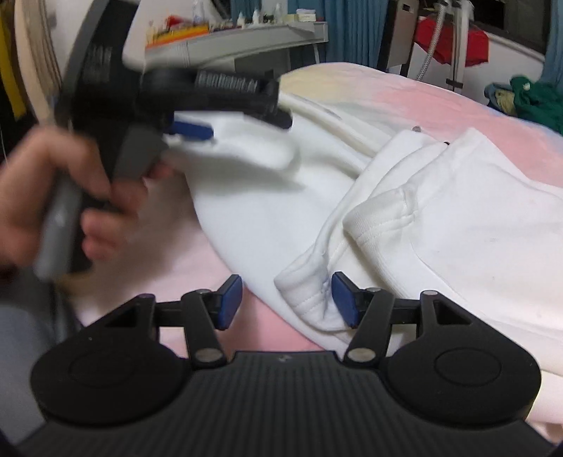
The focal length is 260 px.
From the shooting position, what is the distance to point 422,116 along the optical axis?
410mm

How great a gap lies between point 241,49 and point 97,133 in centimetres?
138.6

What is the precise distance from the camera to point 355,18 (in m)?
1.439

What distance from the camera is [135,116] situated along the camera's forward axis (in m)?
0.149

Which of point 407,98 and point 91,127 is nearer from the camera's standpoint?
point 91,127

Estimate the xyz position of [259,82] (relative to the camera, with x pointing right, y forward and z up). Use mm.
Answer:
(-19, 163, 95)

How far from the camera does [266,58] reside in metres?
1.815

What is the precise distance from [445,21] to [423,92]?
86.9cm

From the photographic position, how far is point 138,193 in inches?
6.64

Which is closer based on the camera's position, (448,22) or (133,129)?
(133,129)

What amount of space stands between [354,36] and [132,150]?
198.0 cm

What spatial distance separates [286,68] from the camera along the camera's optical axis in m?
2.011

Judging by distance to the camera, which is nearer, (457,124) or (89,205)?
(89,205)

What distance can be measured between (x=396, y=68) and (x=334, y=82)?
1474 mm

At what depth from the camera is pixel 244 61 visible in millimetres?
1677

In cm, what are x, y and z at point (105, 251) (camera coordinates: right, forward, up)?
(-12.7, 15.0, -2.2)

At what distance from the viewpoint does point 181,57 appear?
3.285 ft
